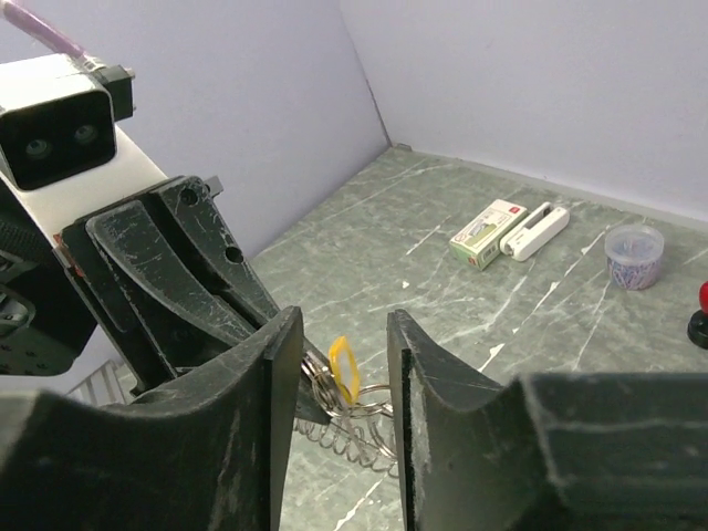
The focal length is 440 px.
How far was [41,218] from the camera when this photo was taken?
0.581 ft

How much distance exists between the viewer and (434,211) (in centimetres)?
75.8

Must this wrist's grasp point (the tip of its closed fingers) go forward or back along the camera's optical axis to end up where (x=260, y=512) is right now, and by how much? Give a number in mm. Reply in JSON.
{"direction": "back", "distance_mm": 59}

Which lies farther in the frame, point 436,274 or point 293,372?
point 436,274

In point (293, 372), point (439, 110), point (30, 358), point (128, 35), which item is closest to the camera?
point (293, 372)

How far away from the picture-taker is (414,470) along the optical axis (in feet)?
0.293

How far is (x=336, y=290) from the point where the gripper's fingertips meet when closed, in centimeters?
55.9

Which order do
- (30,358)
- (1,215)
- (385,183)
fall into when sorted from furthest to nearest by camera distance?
(385,183) → (30,358) → (1,215)

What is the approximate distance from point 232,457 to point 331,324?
1.938ft

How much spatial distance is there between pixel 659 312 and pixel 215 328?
506 mm

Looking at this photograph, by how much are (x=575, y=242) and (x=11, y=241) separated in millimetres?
610

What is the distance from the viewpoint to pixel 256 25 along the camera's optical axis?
73.3cm

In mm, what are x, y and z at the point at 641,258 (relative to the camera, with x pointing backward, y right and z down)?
(-492, 318, -5)

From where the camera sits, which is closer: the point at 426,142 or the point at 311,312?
the point at 311,312

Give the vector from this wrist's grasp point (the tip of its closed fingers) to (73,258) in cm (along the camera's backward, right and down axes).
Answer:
(-2.4, -11.3, -1.8)

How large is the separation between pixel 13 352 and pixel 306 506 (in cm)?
33.9

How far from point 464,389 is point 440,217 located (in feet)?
2.235

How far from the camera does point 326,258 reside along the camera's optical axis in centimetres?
77.5

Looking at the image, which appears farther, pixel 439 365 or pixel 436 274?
pixel 436 274

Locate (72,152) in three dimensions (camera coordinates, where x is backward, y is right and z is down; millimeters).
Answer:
(-178, -120, -46)

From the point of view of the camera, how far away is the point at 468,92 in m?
0.727

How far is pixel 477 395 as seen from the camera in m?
0.073

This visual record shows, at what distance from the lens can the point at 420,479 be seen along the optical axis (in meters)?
0.081

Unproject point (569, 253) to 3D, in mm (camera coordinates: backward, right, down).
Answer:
(-592, 283, -12)

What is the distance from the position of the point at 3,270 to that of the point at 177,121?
1.757ft

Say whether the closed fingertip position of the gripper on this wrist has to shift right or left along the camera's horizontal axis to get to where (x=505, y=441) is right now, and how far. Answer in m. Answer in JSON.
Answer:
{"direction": "right", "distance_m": 0.018}

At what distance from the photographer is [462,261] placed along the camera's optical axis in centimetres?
65.1
